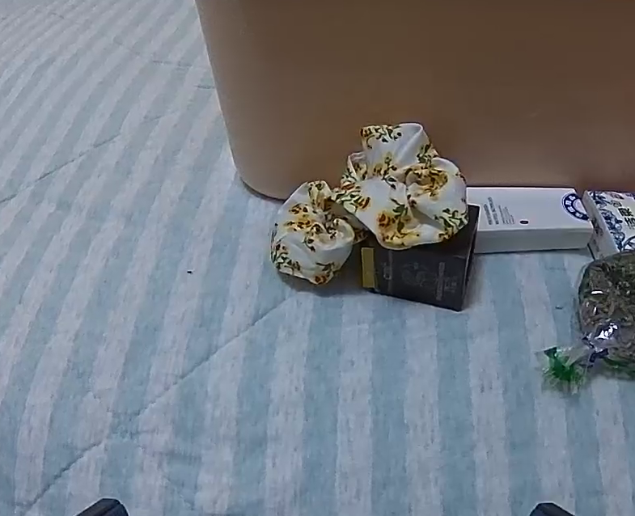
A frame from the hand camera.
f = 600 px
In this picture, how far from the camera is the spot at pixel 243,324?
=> 23.4 cm or so.
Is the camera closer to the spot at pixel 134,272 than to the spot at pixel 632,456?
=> no
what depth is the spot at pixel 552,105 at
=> It's roughly 23.8 cm from the lens.
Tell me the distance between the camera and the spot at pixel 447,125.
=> About 24.9 cm.
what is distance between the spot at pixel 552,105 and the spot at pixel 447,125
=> That's roughly 4.6 cm.
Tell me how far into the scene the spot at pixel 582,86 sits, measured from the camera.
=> 22.9 cm, roughly.
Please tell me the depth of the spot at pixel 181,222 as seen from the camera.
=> It's about 27.9 cm away.
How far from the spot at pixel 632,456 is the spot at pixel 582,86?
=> approx 14.9 cm
